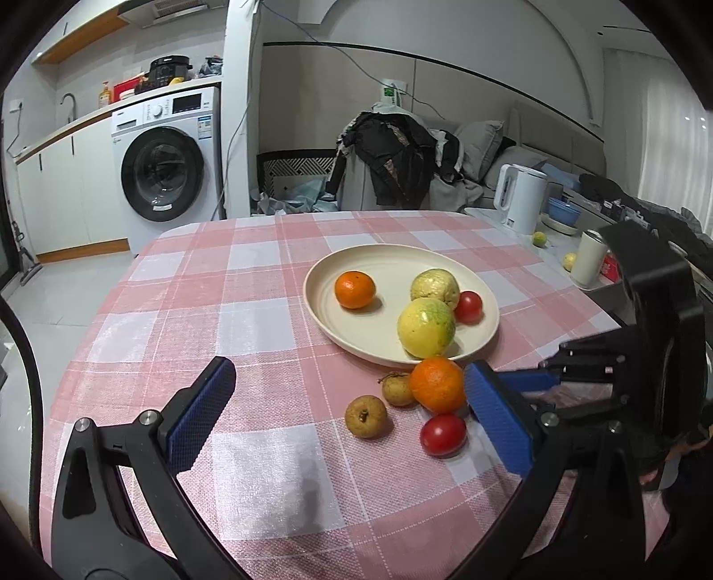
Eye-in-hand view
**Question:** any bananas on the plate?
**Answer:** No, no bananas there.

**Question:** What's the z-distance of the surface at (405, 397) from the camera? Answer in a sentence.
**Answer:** Looking through the camera, the surface at (405, 397) is about 0.208 meters away.

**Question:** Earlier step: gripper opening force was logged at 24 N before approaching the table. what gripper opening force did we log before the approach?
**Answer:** The logged gripper opening force was 24 N.

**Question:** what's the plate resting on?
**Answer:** A table with a pink and white checked tablecloth

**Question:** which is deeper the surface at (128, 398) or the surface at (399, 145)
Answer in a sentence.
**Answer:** Of the surface at (128, 398) and the surface at (399, 145), the more remote from the camera is the surface at (399, 145).

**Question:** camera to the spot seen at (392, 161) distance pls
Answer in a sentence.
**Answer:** The camera's distance to the spot seen at (392, 161) comes out to 1.193 meters.

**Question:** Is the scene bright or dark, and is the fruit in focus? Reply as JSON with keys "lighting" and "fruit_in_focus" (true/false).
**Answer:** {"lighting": "bright", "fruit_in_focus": true}

